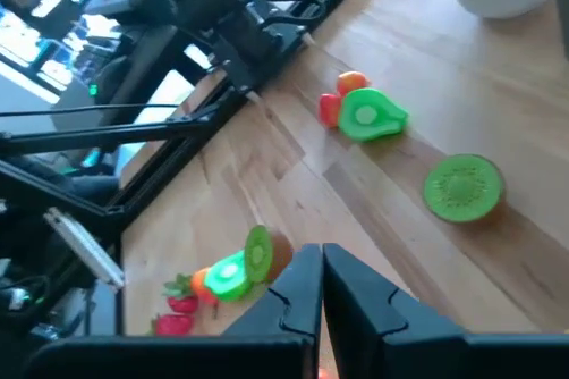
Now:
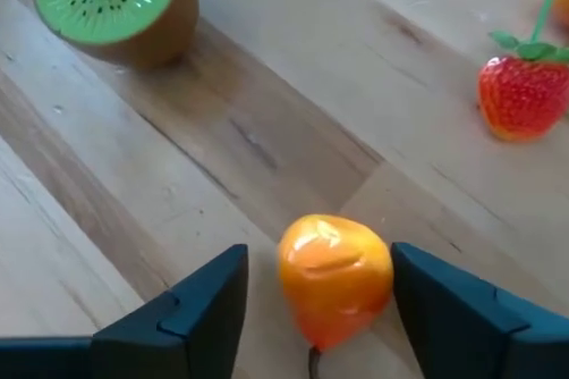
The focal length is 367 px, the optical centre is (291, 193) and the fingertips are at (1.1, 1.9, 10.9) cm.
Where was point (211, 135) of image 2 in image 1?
[508, 270]
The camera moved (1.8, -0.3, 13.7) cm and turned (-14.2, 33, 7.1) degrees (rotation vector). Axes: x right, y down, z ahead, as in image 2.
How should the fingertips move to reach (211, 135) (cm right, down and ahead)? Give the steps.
In image 1: (508, 270)
Lens distortion: small
Without the rotation = (508, 270) rotated by (14.2, -33, -7.1) degrees = (275, 161)
Disparity in x = 275 - 211 = 64 px
Pixels from centre = 275 - 291 = -16 px
Depth = (focal length · move right - pixels from centre · move ahead) / disparity = (367 · 1.8 - (-16) · 13.7) / 64 = (660.6 - (-219.2)) / 64 = 879.8 / 64 = 13.7 cm
Right of the camera = (x - centre x) · depth / focal length = (211 - 291) · 13.7 / 367 = -3.0 cm
Down from the camera = (y - centre y) · depth / focal length = (135 - 193) · 13.7 / 367 = -2.2 cm
From the fingertips = (right, down, depth) - fingertips = (-3.0, -2.2, 13.7) - (1.1, 1.9, 10.9) = (-4.1, -4.1, 2.8) cm
Between the fingers? no
